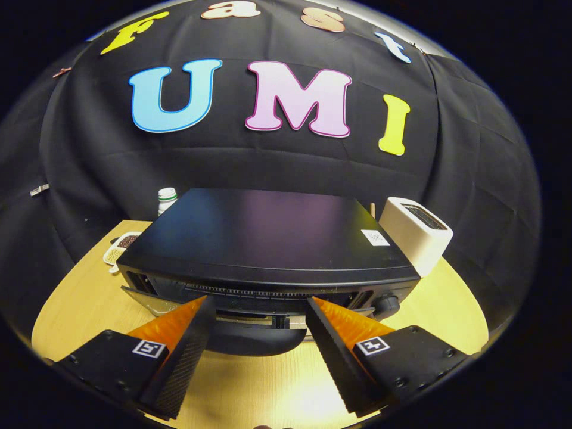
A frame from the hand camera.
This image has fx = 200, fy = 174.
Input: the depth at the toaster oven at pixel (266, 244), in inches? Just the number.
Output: 7.9
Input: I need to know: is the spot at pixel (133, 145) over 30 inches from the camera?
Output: No
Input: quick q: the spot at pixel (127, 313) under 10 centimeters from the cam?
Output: No
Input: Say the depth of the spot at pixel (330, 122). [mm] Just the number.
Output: 603
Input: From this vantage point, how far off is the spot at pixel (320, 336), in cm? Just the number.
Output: 9.8
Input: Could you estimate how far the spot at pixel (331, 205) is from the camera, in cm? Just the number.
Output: 31.4
